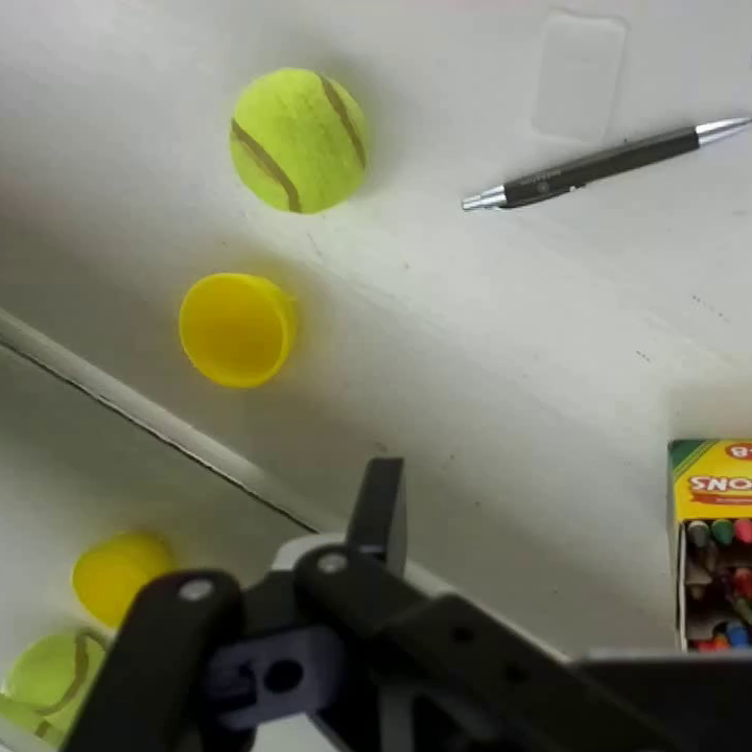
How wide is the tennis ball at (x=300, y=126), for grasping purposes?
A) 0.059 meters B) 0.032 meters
A
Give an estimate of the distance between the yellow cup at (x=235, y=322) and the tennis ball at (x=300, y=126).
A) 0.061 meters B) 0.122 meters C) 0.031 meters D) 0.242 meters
B
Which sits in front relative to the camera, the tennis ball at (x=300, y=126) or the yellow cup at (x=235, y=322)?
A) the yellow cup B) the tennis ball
B
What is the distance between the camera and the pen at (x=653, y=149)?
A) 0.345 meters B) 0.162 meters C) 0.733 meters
A
